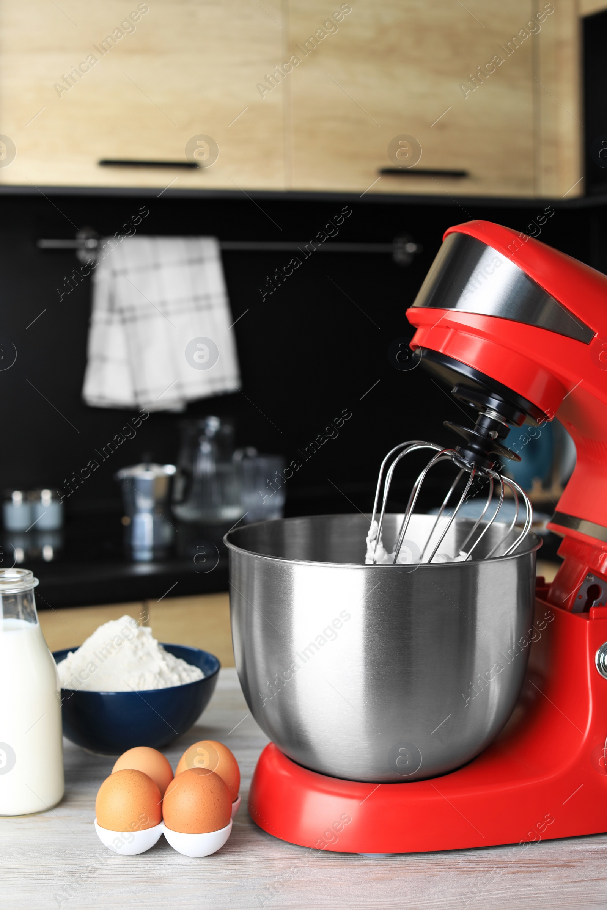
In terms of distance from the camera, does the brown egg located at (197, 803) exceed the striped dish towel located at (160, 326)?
No
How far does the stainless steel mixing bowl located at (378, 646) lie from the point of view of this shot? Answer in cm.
90.6 cm
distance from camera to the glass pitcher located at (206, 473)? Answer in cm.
227.4 cm
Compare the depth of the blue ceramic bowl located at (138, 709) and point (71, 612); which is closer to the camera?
The blue ceramic bowl located at (138, 709)
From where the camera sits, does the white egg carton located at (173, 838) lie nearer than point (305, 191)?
Yes
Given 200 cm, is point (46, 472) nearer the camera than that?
No
